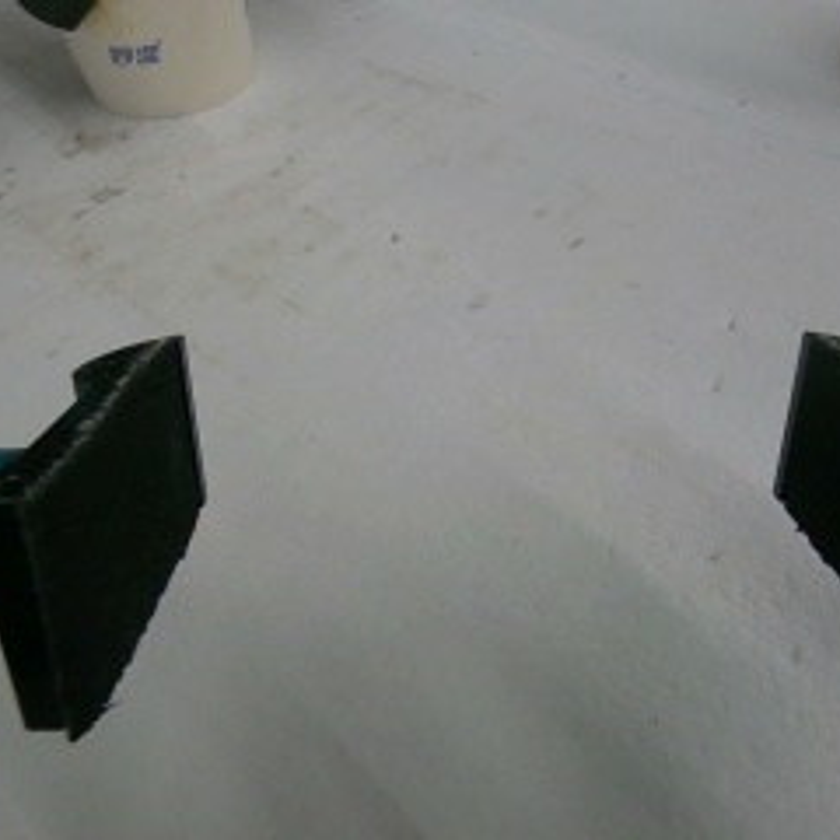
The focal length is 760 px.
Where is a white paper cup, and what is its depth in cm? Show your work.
Pixel: (159, 50)
Edges: (75, 57), (250, 57)
Span in the image = 250 - 75 = 175 px
True span ≈ 5.1 cm
Depth = focal length · true span / span in the image = 760 · 5.1 / 175 = 22.1 cm
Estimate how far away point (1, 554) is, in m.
0.065
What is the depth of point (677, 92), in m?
0.230
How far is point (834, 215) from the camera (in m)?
0.187
